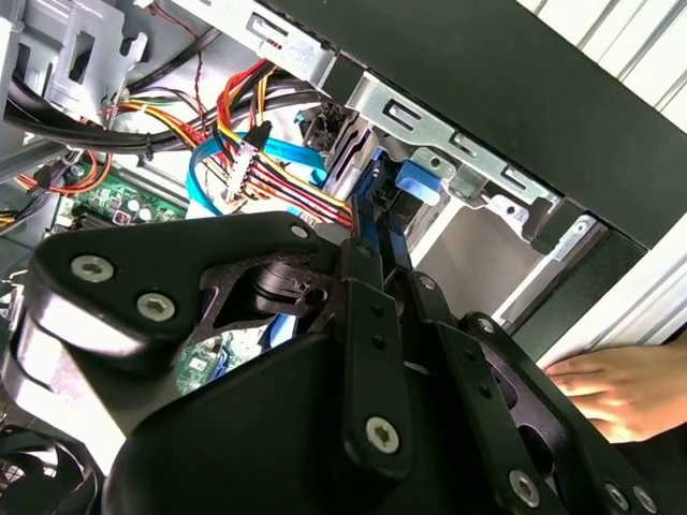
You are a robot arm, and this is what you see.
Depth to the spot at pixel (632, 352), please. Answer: 0.385 m
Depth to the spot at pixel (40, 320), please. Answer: 0.067 m
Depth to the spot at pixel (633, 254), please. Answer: 0.155 m
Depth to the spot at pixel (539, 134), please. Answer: 0.135 m
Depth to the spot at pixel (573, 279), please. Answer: 0.160 m
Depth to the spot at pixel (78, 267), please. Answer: 0.068 m
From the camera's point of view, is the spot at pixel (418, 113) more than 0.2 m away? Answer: no
